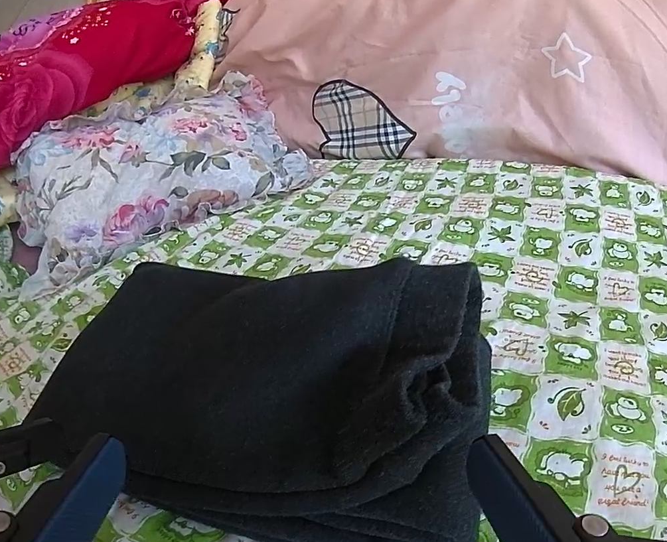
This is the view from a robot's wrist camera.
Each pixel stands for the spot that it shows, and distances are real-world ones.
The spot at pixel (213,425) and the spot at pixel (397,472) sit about 3.0 in from each other.
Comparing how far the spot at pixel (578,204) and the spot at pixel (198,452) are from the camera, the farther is the spot at pixel (578,204).
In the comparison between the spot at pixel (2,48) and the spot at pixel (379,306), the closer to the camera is the spot at pixel (379,306).
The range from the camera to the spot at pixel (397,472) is 5.2 in.
